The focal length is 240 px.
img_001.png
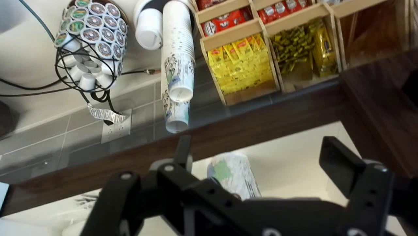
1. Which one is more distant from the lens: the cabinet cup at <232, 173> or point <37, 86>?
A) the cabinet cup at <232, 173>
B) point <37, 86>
B) point <37, 86>
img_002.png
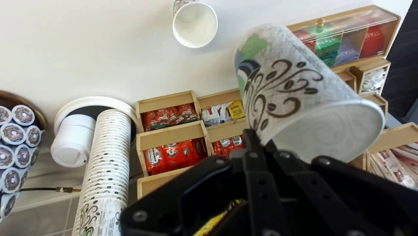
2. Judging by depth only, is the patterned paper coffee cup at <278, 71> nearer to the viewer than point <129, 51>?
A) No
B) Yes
B) Yes
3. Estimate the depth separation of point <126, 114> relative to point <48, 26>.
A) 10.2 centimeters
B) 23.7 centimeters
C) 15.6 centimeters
C) 15.6 centimeters
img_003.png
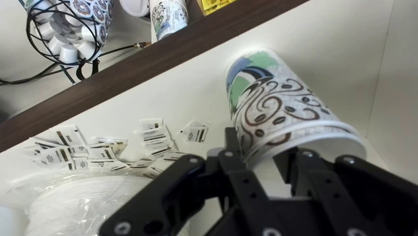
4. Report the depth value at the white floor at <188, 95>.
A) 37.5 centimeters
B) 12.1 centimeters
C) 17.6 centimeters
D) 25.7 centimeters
D) 25.7 centimeters
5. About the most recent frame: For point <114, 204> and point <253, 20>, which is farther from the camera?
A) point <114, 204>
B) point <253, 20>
A) point <114, 204>
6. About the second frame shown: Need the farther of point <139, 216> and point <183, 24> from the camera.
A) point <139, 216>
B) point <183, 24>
B) point <183, 24>
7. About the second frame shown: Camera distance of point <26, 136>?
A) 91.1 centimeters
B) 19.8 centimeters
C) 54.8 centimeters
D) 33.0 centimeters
C) 54.8 centimeters
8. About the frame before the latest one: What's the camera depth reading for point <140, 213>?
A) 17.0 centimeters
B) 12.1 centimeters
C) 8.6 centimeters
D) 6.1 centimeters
C) 8.6 centimeters
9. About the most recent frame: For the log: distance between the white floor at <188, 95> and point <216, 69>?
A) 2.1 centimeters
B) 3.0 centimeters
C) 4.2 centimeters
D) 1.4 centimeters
C) 4.2 centimeters
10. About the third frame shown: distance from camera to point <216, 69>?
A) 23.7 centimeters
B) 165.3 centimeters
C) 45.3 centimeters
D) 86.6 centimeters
A) 23.7 centimeters
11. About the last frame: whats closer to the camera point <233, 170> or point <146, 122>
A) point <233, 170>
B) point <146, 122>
A) point <233, 170>
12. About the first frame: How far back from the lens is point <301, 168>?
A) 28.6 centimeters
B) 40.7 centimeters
B) 40.7 centimeters
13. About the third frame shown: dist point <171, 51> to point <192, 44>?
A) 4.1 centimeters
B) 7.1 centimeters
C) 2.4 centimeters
C) 2.4 centimeters
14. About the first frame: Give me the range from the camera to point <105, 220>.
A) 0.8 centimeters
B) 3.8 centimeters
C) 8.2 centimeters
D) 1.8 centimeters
C) 8.2 centimeters
